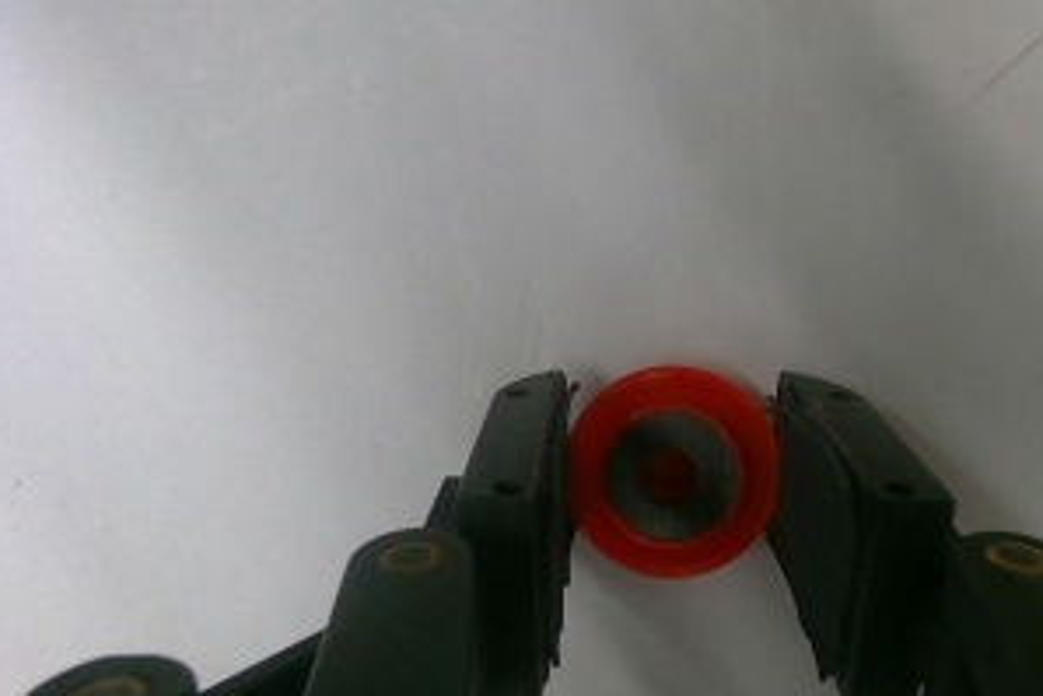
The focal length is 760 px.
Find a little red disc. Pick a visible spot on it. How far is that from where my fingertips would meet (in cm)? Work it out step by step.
Where the fingertips would meet: at (670, 477), depth ~ 11.2 cm
Little red disc: at (670, 435), depth ~ 9.0 cm
Ahead = object depth - fingertip depth = 9.0 - 11.2 = -2.2 cm
Right of the fingertips ~ -0.2 cm
Down from the fingertips ~ -0.7 cm
Total distance = sqrt(ahead**2 + right**2 + down**2) = sqrt((-2.2)**2 + (-0.2)**2 + (-0.7)**2) = 2.3 cm
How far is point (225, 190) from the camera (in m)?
0.11
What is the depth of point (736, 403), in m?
0.09
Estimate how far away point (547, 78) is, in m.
0.11
